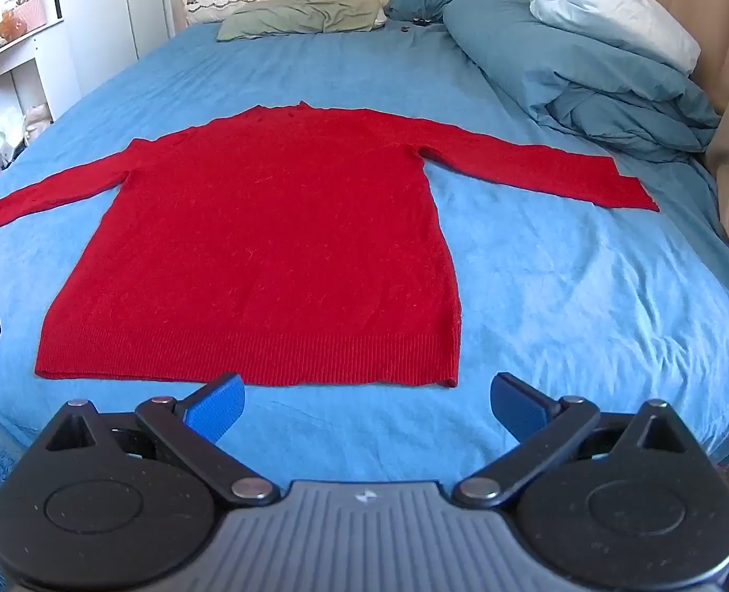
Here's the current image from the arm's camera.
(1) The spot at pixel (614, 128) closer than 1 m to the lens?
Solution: Yes
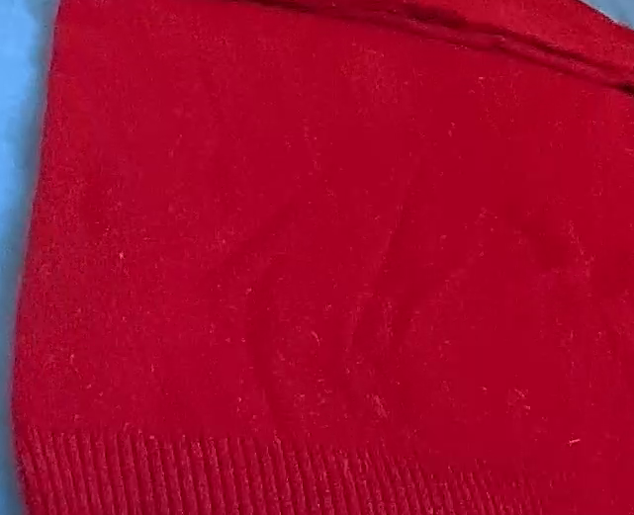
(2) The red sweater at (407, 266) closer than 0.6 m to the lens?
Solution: Yes
